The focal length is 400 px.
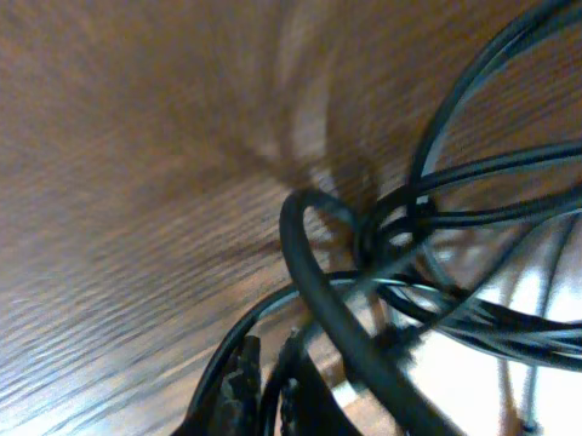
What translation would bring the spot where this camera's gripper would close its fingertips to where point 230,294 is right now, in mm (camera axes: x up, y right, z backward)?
(13, -13, -12)

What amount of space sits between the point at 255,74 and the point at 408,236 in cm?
6.1

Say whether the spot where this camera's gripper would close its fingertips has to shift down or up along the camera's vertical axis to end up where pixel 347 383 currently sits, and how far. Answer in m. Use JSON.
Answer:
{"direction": "down", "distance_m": 0.019}

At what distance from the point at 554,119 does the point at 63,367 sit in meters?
0.155

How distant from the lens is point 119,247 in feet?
0.315

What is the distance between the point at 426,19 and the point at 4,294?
125mm

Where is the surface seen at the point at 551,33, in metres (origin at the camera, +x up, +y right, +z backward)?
(0.052, 0.072, -0.110)

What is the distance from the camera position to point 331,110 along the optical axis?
3.96 inches

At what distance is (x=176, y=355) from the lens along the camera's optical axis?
0.107m

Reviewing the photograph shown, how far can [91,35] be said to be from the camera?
0.083m

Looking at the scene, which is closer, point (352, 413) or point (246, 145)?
point (246, 145)

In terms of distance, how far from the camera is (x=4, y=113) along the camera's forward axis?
0.083 metres

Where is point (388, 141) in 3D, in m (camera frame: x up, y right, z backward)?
(0.021, 0.026, -0.107)

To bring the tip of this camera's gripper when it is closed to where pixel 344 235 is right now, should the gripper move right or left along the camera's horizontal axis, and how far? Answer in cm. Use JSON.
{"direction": "right", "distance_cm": 1.8}

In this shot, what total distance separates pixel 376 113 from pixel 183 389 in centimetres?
9.3

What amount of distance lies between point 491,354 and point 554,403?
4.5 cm

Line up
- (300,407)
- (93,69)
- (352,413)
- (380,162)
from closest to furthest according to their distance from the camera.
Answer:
(300,407) < (93,69) < (380,162) < (352,413)

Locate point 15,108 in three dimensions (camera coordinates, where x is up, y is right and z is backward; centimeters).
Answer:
(2.4, -6.0, -8.3)

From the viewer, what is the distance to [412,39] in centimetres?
10.1

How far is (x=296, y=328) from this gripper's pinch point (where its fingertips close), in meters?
0.019

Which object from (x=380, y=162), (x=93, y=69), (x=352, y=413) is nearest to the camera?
(x=93, y=69)

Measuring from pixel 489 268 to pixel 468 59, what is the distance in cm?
6.4

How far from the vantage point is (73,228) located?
9.2 centimetres

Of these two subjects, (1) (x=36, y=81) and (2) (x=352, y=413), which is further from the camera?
(2) (x=352, y=413)

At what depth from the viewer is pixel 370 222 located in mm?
108

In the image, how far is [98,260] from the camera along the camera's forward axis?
0.096 metres
